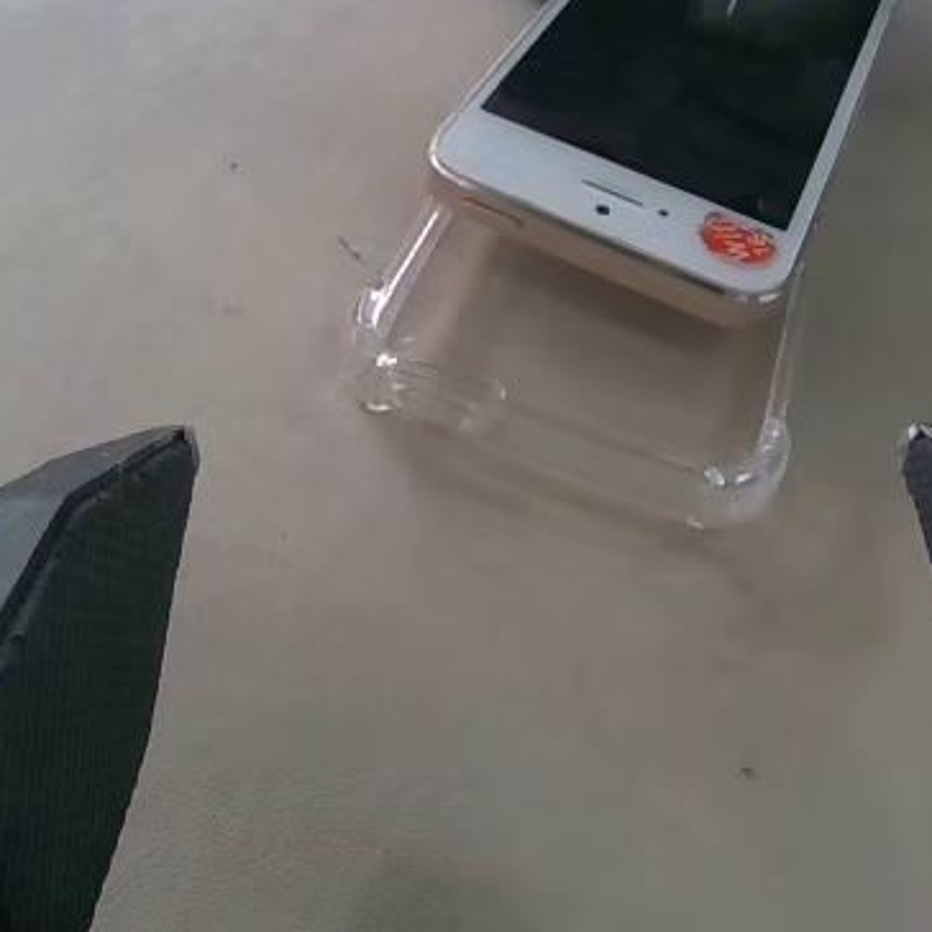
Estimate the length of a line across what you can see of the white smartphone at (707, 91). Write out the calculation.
Physical size ≈ 5.7 cm
Endpoints: (533, 22), (840, 144)
Size in pixels = √((840 − 533)² + (144 − 22)²) = 330 px
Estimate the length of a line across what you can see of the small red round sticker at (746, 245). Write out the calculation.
Physical size ≈ 1.2 cm
Endpoints: (700, 226), (775, 258)
Size in pixels = √((775 − 700)² + (258 − 226)²) = 82 px
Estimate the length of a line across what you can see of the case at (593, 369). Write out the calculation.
Physical size ≈ 6.6 cm
Endpoints: (354, 324), (784, 406)
Size in pixels = √((784 − 354)² + (406 − 324)²) = 438 px
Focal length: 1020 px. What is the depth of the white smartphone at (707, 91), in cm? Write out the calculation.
Distance from the camera = focal length × physical size / size in pixels = 1020 × 5.7 / 330 = 17.6 cm
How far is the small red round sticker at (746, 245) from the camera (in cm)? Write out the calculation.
Distance from the camera = focal length × physical size / size in pixels = 1020 × 1.2 / 82 = 14.9 cm
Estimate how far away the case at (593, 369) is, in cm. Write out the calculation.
Distance from the camera = focal length × physical size / size in pixels = 1020 × 6.6 / 438 = 15.4 cm
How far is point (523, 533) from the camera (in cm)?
13.5
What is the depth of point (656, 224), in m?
0.149
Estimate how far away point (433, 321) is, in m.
0.158
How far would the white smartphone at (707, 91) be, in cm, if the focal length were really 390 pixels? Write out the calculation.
Distance from the camera = focal length × physical size / size in pixels = 390 × 5.7 / 330 = 6.7 cm
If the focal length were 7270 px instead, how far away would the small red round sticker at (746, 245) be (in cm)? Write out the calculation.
Distance from the camera = focal length × physical size / size in pixels = 7270 × 1.2 / 82 = 106.4 cm
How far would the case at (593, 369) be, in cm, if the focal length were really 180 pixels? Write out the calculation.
Distance from the camera = focal length × physical size / size in pixels = 180 × 6.6 / 438 = 2.7 cm
